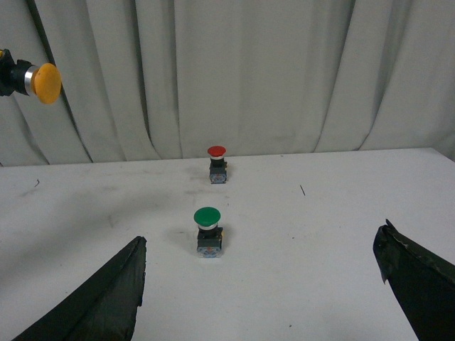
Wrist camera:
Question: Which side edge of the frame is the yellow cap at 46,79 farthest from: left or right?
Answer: right

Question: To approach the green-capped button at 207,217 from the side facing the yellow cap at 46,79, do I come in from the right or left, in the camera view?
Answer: left

